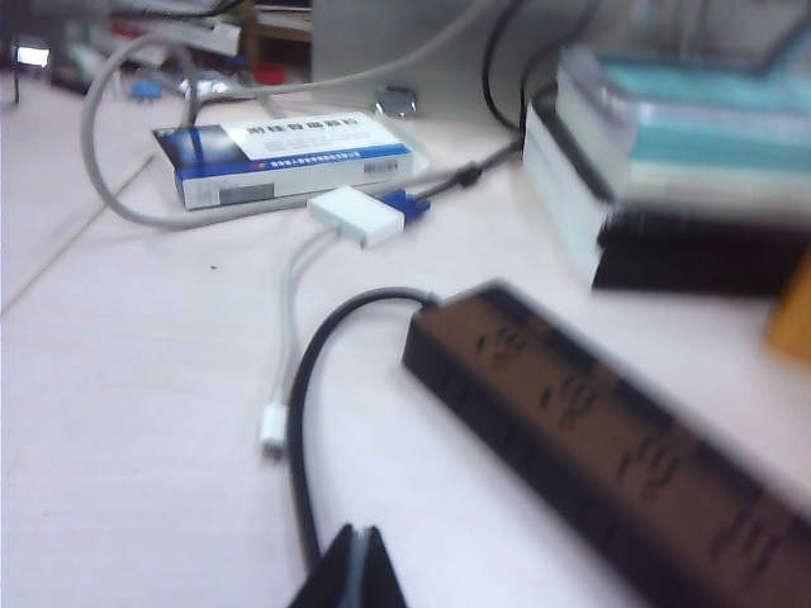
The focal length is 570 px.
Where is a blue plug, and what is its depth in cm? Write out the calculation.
Location: (407, 204)
Endpoints: (395, 191), (420, 215)
Apparent size = sqrt((420 - 395)**2 + (215 - 191)**2) = 35 px
True size ~ 2.8 cm
Distance from the camera = focal length * true size / apparent size = 570 * 2.8 / 35 = 45.6 cm
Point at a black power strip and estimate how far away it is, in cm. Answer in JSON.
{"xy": [608, 443], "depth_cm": 24.9}
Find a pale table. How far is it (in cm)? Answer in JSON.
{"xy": [141, 381], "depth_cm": 28.2}
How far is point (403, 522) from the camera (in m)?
0.241
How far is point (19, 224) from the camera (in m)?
0.372
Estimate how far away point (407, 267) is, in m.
0.388
